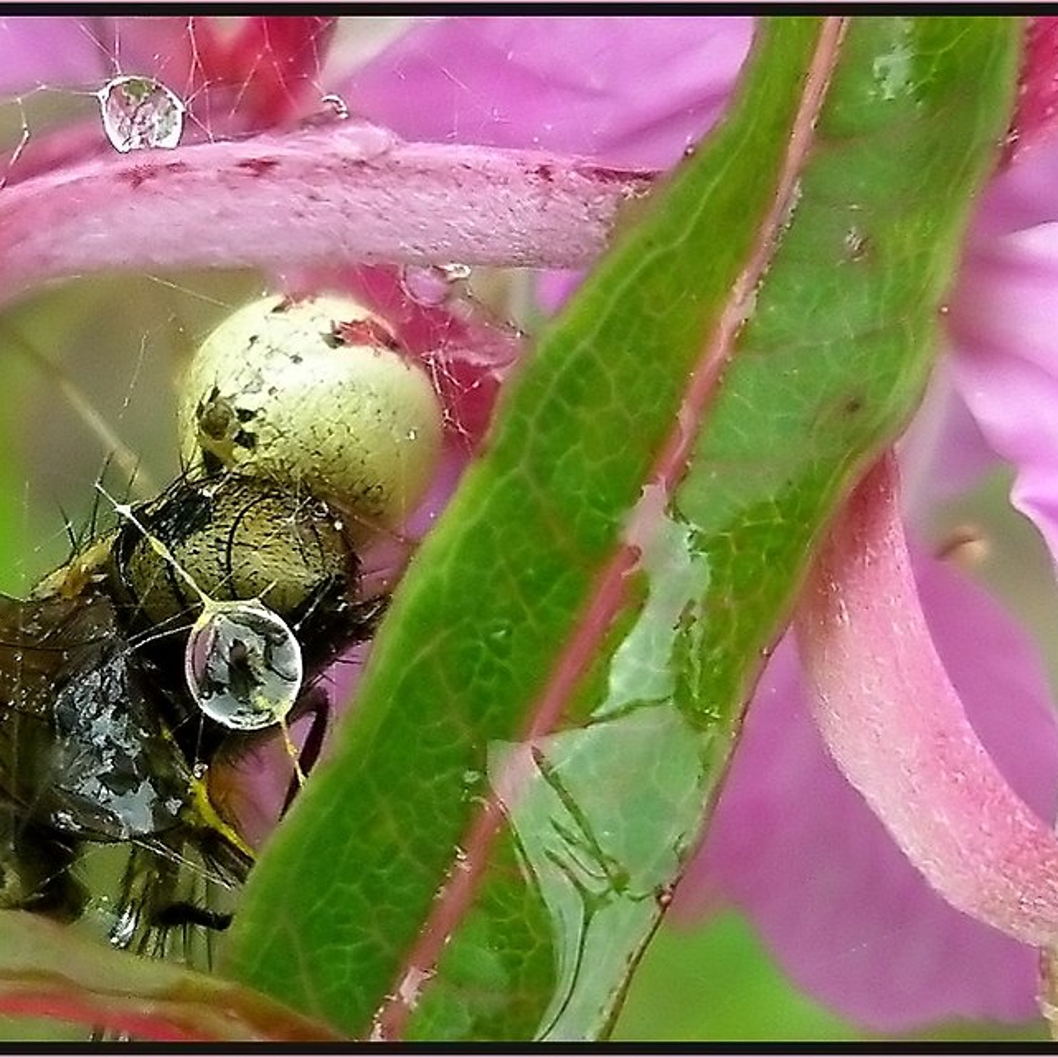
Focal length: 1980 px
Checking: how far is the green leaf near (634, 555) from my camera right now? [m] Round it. 0.03 metres
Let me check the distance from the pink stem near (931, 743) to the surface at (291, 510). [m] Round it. 0.01 metres
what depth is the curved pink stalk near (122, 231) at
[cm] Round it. 3 centimetres
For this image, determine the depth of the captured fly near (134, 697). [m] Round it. 0.03 metres
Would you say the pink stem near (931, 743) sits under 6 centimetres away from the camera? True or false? True
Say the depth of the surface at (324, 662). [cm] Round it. 3 centimetres
